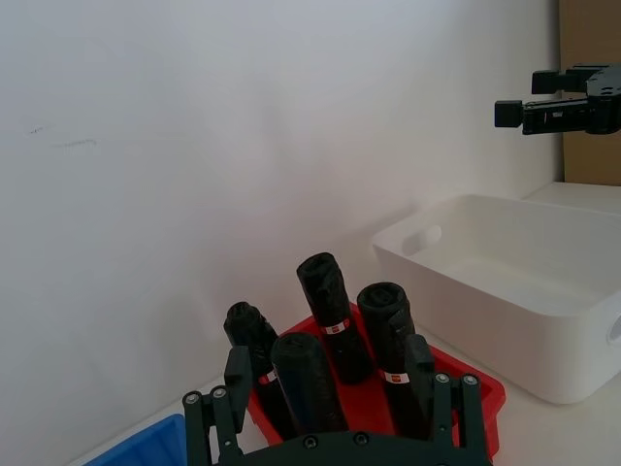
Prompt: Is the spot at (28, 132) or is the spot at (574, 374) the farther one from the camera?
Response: the spot at (28, 132)

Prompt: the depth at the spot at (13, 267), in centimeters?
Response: 40.4 centimeters

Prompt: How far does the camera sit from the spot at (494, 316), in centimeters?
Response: 36.4 centimeters

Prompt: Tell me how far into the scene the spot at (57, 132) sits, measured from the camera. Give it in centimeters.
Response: 40.2 centimeters

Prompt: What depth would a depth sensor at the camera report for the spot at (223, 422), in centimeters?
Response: 15.0 centimeters

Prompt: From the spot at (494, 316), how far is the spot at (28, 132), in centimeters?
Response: 50.2 centimeters

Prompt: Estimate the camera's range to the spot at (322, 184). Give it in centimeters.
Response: 56.8 centimeters

